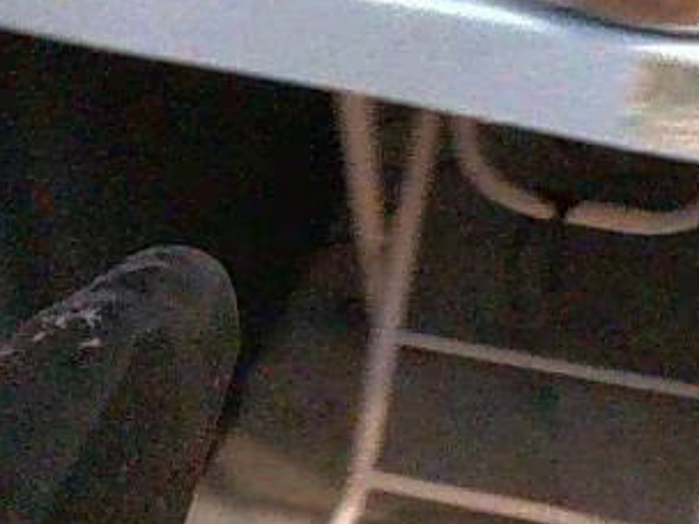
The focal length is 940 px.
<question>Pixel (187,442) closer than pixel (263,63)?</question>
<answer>yes</answer>
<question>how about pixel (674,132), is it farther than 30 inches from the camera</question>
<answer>no</answer>
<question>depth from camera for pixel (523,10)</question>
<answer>about 12.9 inches</answer>
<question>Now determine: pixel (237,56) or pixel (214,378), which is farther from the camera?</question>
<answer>pixel (237,56)</answer>
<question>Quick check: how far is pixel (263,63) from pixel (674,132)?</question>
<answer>about 6.0 inches</answer>
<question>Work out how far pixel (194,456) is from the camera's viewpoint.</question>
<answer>about 3.6 inches</answer>
